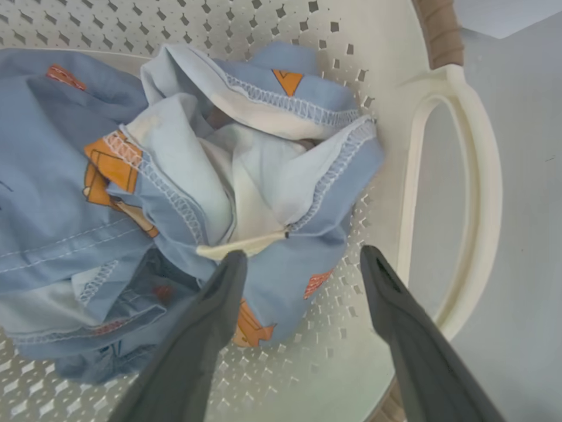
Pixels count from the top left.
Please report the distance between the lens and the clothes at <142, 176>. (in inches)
Roughly 4.8in

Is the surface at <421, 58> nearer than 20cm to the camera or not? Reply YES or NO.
YES

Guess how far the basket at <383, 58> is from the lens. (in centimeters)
Roughly 10.5cm

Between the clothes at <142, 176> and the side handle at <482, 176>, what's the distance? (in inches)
Roughly 4.8in

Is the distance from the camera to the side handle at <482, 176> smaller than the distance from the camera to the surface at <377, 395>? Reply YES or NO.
YES

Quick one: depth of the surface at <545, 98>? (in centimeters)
Roughly 26.6cm

